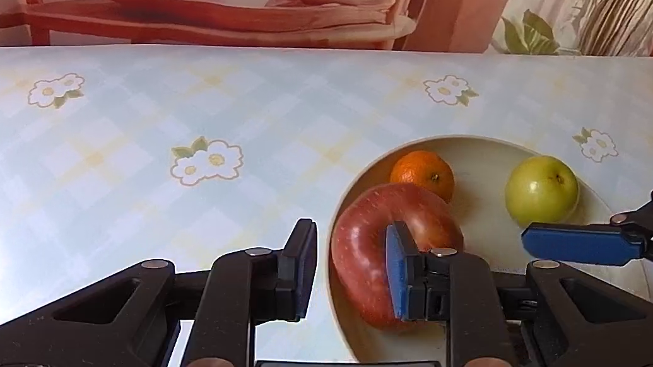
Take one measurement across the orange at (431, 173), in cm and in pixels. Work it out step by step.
Physical span ≈ 3.6 cm
Opposite edges: (396, 161), (454, 182)
Span in the image = √((454 - 396)² + (182 - 161)²) = 62 px
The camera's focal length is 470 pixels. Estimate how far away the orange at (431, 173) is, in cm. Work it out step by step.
Distance from the camera = focal length · physical span / span in the image = 470 · 3.6 / 62 = 27.3 cm
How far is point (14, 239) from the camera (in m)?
0.213
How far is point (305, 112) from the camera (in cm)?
33.4
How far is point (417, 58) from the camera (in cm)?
41.4
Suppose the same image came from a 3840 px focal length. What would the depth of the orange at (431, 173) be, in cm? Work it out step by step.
Distance from the camera = focal length · physical span / span in the image = 3840 · 3.6 / 62 = 223.0 cm
